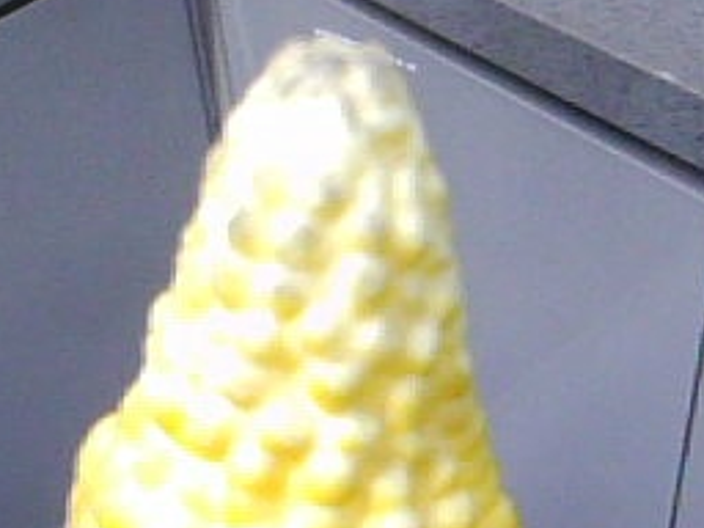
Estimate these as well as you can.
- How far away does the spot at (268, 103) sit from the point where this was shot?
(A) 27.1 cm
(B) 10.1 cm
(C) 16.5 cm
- B
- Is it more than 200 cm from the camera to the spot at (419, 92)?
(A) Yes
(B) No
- B
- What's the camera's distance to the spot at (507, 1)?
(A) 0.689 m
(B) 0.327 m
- A
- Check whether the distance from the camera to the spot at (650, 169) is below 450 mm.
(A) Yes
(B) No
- B
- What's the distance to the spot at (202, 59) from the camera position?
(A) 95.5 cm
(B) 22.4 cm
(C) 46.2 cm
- A
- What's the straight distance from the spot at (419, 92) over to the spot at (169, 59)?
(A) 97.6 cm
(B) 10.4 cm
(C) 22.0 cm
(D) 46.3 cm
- C
